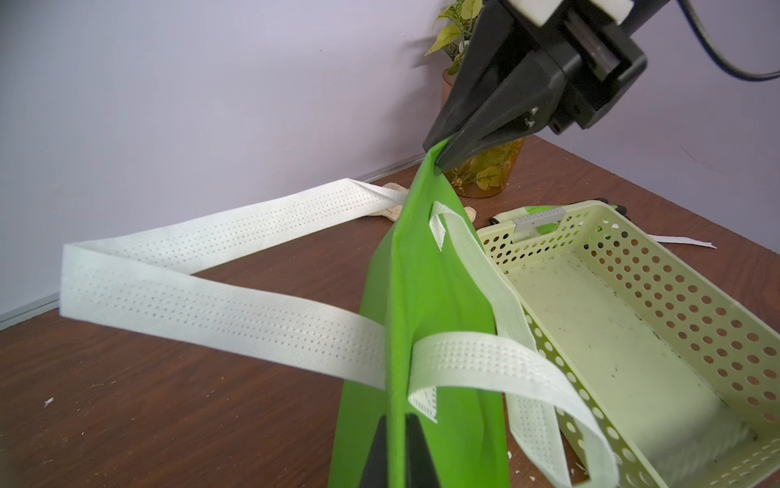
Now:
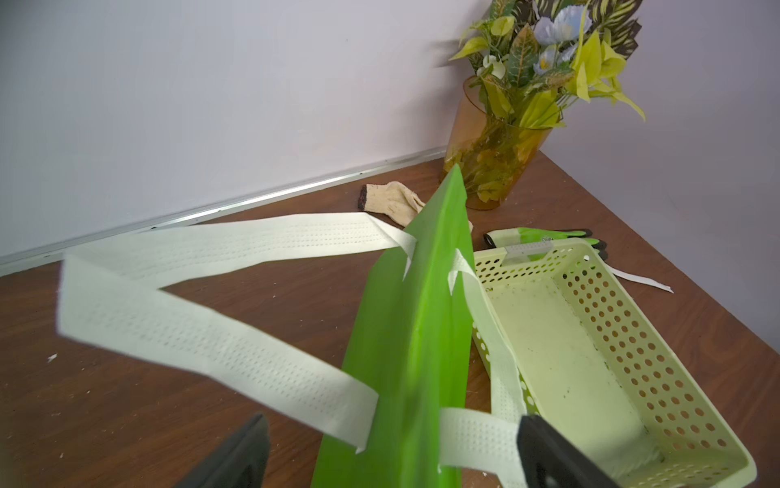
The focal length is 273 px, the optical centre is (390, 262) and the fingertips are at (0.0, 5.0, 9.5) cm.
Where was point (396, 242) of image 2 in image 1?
[386, 197]
